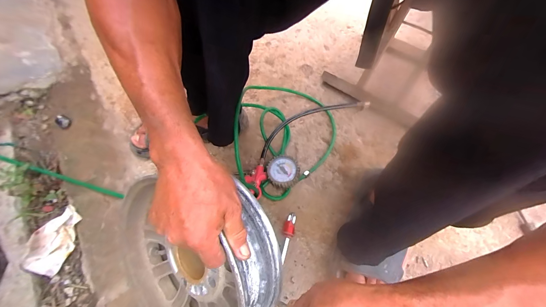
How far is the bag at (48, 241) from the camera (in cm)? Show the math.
Edge pixels: (73, 206), (27, 271)
Real size ≈ 17.1 cm
Size in pixels = √((73 - 27)² + (271 - 206)²) = 80 px
Focal length ≈ 240 px
Depth = focal length · real size / size in pixels = 240 · 17.1 / 80 = 51.3 cm
